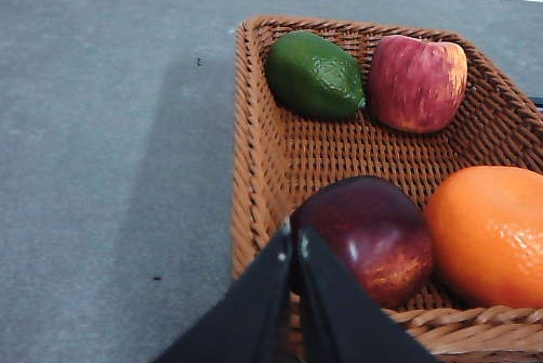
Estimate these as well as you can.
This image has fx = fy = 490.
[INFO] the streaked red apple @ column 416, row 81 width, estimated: 0.068 m
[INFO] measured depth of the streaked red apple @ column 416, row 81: 0.336 m
